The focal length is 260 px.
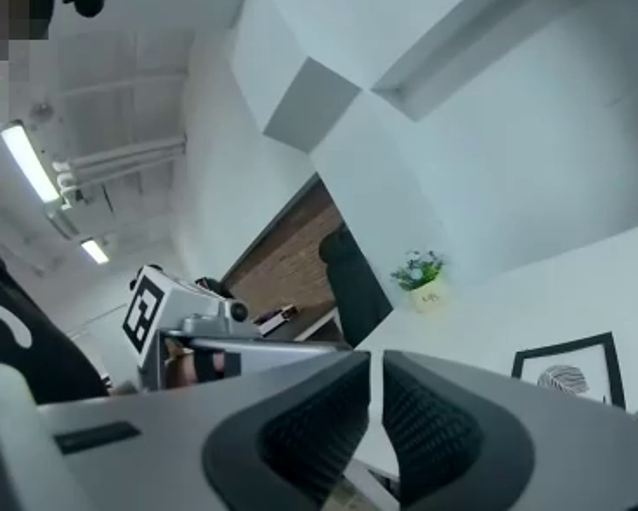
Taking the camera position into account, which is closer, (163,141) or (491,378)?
(491,378)

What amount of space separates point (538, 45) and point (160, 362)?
99.5 centimetres

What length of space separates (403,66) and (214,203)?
2153 mm

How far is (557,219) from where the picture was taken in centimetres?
59.0

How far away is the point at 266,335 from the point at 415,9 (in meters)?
2.046

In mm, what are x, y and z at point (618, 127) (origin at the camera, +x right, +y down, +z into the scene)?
(773, -329, 357)

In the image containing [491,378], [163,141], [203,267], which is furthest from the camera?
[203,267]

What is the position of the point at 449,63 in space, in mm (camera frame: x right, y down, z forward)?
(400, -629, 644)

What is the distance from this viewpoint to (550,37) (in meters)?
0.388

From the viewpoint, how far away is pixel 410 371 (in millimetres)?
83

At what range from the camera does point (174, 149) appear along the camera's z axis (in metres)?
2.606

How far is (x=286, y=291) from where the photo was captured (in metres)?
2.300

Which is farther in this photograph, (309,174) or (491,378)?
(309,174)

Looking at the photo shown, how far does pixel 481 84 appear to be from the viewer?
23.78 inches

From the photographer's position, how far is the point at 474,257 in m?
0.804

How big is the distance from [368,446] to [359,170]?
2.674 feet

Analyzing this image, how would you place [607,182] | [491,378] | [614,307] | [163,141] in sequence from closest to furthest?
[491,378] → [614,307] → [607,182] → [163,141]

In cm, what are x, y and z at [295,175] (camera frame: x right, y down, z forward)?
(-13.0, -41.0, 134.0)

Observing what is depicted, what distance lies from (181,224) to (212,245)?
133.6 cm

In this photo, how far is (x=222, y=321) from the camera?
22.6cm

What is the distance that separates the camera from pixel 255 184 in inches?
66.62

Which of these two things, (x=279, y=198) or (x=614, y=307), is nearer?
(x=614, y=307)

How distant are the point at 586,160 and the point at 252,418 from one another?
90.1 centimetres
